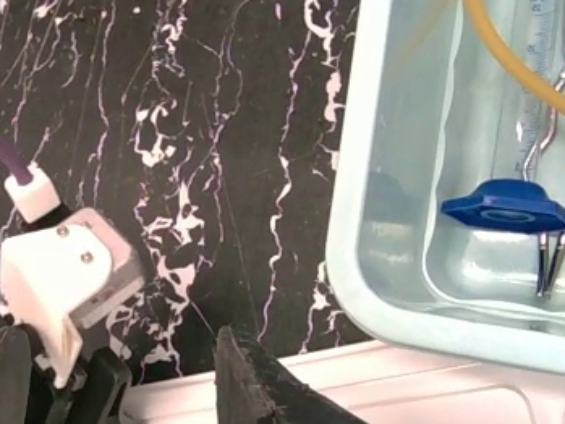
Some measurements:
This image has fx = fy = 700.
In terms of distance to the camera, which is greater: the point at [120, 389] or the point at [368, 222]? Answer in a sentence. The point at [120, 389] is more distant.
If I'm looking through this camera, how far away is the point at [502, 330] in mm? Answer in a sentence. The camera is 236 mm from the point at [502, 330].
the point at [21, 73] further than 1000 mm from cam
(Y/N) N
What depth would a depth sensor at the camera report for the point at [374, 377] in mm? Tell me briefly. Roughly 375 mm from the viewpoint.
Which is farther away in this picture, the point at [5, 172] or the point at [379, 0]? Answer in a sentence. The point at [5, 172] sits farther back.
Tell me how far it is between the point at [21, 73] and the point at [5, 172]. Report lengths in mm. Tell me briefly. Close to 74 mm.
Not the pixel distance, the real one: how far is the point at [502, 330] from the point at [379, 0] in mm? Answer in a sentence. My estimate is 121 mm.
